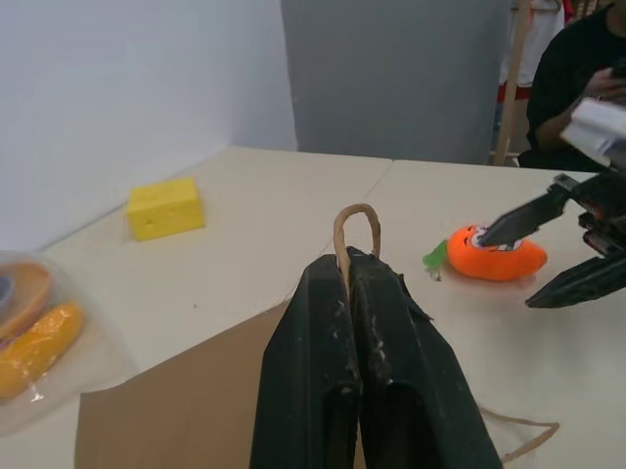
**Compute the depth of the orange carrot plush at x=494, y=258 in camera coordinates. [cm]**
37.0 centimetres.

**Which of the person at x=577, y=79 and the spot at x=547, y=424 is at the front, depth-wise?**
The spot at x=547, y=424.

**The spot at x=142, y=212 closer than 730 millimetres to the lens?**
Yes.

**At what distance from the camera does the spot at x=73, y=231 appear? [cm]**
62.3 centimetres.

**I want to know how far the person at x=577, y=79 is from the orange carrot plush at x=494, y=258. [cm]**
82.1 centimetres.

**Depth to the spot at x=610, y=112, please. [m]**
0.205 metres.

